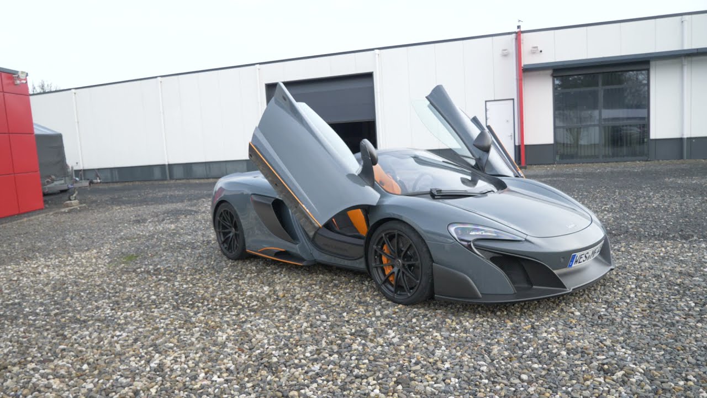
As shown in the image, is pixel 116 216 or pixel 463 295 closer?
pixel 463 295

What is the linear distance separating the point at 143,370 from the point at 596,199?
27.3 feet

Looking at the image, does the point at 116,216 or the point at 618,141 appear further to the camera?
the point at 618,141

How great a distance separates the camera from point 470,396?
2605 millimetres

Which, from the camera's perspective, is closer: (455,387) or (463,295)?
(455,387)

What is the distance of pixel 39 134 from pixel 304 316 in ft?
50.1

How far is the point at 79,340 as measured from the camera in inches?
144

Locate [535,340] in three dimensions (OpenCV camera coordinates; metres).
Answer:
(1.15, 0.89, 3.20)

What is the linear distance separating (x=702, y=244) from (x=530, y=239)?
308cm

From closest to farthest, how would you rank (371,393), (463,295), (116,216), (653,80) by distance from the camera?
(371,393), (463,295), (116,216), (653,80)

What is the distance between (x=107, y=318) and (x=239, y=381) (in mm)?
1792

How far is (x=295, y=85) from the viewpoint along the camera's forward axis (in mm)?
20922

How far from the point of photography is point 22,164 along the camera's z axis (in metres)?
12.5

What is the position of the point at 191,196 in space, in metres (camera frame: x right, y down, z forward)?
(-4.45, -0.07, 13.90)

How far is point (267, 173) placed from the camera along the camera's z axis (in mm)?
4484

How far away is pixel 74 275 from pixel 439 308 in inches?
165

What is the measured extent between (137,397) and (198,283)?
2.22m

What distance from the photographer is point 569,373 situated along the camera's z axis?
9.05 ft

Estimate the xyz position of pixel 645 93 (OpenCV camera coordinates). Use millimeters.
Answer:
(9754, -3528, 16891)

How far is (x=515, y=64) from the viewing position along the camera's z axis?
699 inches

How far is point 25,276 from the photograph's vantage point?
5.78 metres

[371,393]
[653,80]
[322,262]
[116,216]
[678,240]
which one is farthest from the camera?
[653,80]

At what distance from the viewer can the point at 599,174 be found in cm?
1398
